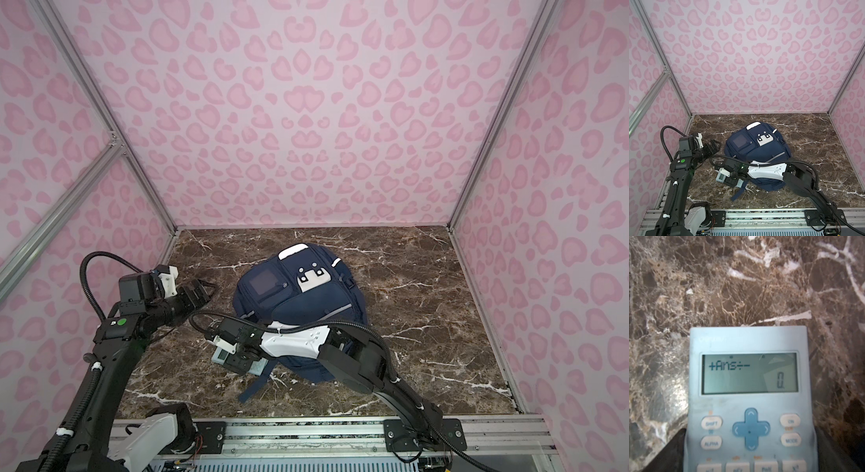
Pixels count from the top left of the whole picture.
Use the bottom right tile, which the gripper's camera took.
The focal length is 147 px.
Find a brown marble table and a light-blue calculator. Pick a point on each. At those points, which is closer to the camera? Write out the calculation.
Brown marble table: at (631, 290), depth ≈ 11.1 cm
Light-blue calculator: at (750, 403), depth ≈ 8.8 cm
Depths: 8.8 < 11.1
Closer: light-blue calculator
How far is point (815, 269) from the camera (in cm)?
11.9
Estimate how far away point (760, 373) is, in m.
0.090
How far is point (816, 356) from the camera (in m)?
0.110
